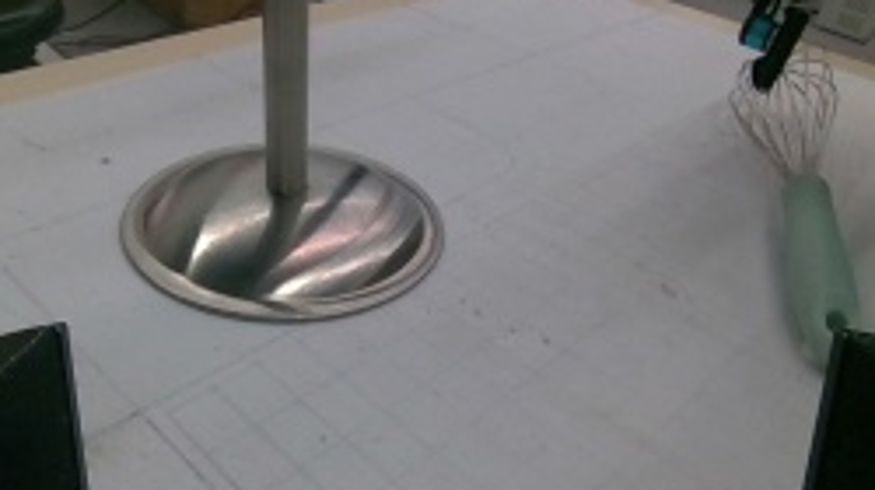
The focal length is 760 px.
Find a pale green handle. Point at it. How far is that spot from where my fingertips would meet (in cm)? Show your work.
Where the fingertips would meet: pixel (432, 364), depth ≈ 11.4 cm
Pale green handle: pixel (817, 264), depth ≈ 32.7 cm
Forward = object depth - fingertip depth = 32.7 - 11.4 = 21.3 cm
Right of the fingertips ≈ 18.5 cm
Down from the fingertips ≈ -2.9 cm
Distance = sqrt(forward^2 + right^2 + down^2) = sqrt(21.3^2 + 18.5^2 + (-2.9)^2) = 28.4 cm
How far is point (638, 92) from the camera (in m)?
0.514
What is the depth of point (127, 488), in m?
0.231
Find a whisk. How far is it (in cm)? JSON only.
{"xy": [785, 113], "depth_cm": 50.5}
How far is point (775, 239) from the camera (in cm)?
38.0
